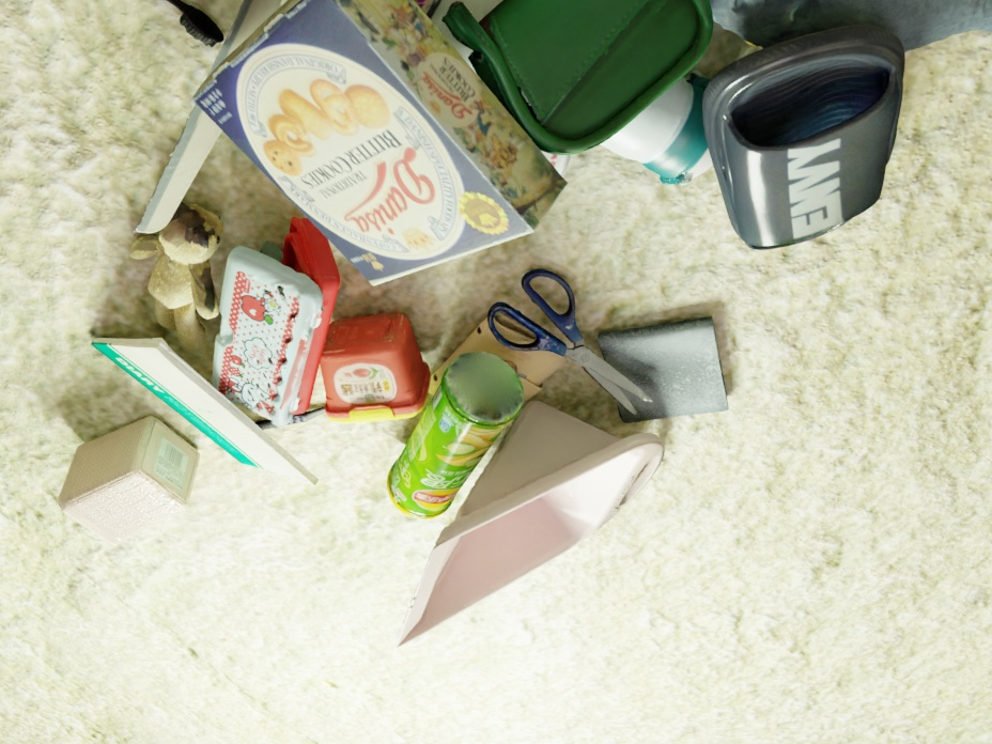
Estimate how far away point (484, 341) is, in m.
0.88
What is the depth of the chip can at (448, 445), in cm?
89.8
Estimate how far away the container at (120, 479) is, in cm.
102.4
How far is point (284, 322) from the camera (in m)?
0.77
